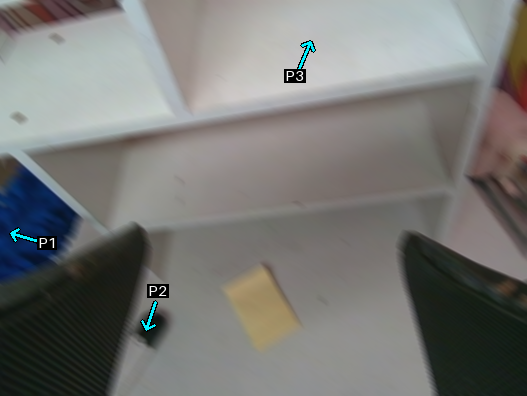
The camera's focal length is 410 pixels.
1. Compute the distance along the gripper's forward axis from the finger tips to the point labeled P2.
8.0 centimeters
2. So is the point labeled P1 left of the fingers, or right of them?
Left
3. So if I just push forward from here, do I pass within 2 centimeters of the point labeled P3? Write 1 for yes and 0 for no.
0
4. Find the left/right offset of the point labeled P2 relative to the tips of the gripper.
Left 13.9 centimeters
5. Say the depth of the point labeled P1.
32.1 centimeters
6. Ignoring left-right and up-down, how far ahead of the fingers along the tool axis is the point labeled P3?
17.2 centimeters
